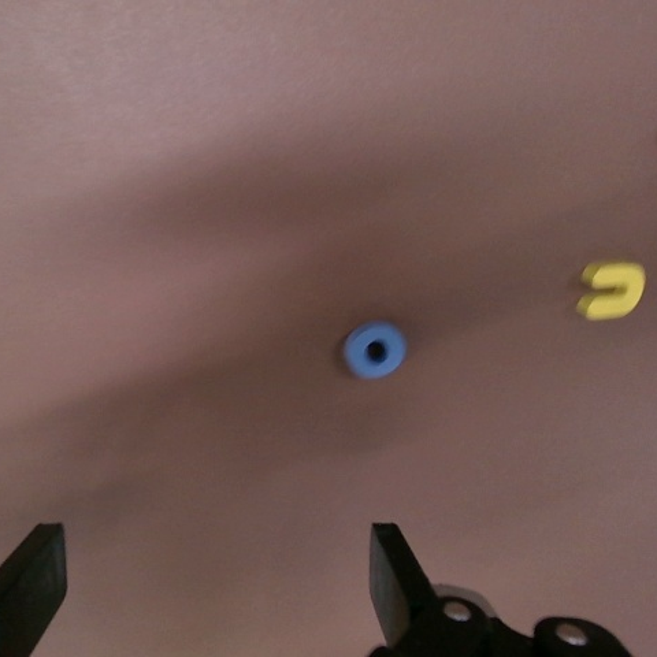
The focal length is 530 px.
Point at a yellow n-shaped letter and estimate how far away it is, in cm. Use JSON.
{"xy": [620, 281], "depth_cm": 22.8}
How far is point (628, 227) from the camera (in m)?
0.226
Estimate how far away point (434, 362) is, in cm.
24.4
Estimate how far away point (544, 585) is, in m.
0.303
